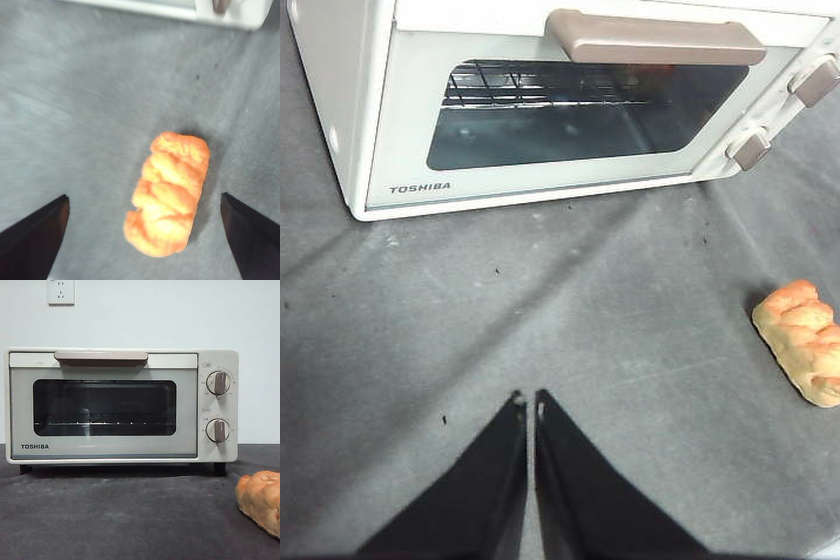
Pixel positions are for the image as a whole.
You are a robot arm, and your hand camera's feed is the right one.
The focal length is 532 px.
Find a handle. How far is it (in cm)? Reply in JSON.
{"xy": [658, 40], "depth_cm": 26.9}
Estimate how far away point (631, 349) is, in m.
0.409
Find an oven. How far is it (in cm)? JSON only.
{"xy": [381, 115], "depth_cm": 27.3}
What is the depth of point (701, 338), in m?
0.440
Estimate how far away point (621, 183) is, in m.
0.454
